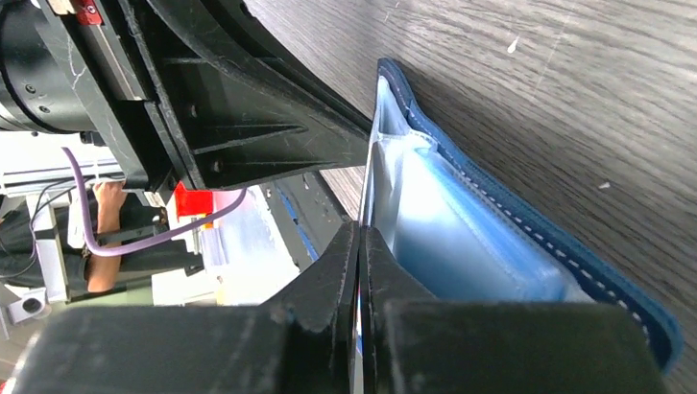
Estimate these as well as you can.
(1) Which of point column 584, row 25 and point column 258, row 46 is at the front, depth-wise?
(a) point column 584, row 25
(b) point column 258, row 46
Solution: a
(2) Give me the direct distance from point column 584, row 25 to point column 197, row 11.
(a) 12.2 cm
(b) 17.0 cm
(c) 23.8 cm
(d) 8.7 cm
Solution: a
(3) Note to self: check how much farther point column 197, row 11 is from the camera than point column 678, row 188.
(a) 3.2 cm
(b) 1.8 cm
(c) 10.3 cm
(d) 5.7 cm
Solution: d
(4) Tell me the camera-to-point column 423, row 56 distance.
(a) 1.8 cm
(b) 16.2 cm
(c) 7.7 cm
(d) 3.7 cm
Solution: b
